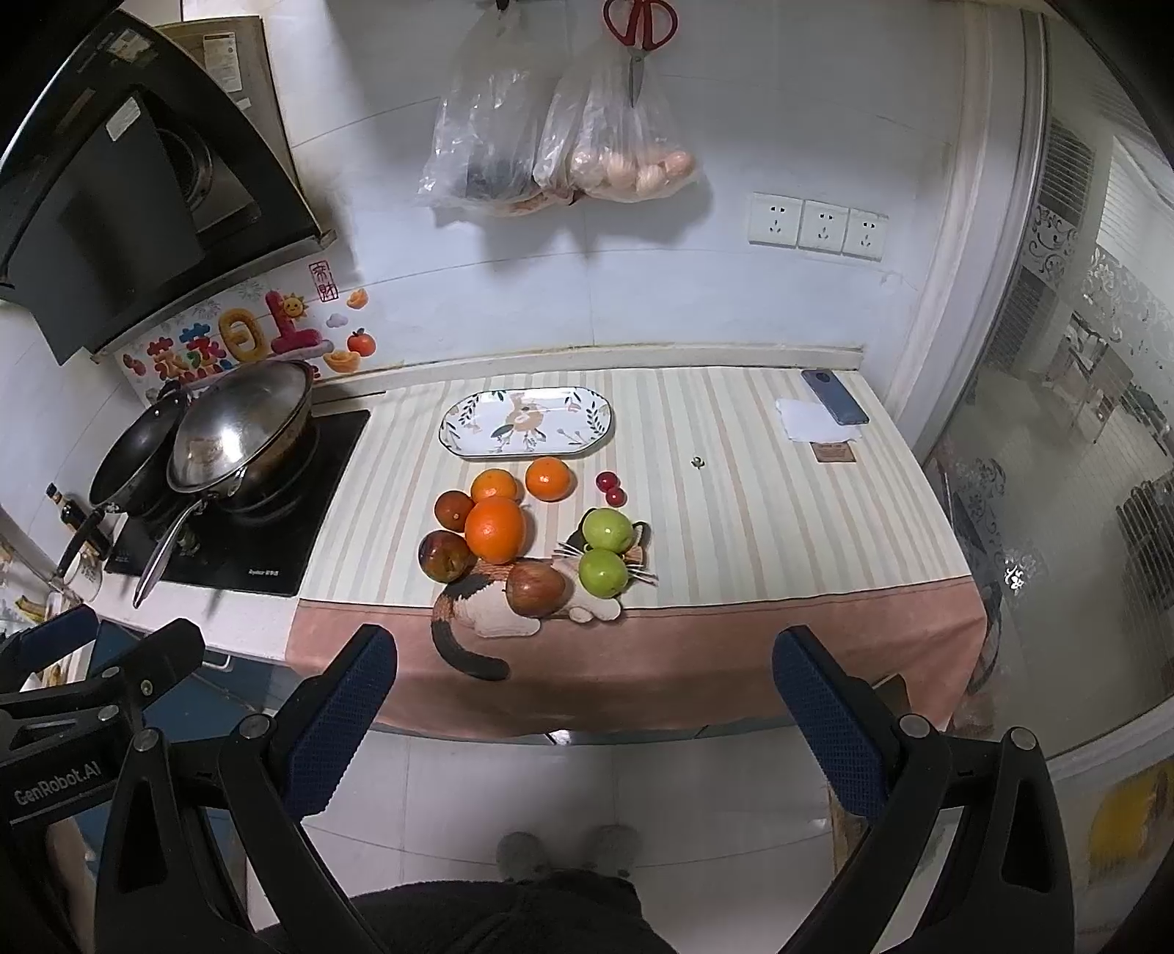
How far from the camera would you say the brown fruit near (536, 588) is?
Answer: 48.2 cm
With the gripper opened to 3 cm, will the brown fruit near (536, 588) fit between the fingers? True or false?
Answer: False
Need the farther of the green fruit near (605, 528) and the white paper near (808, 422) from the camera.
Answer: The white paper
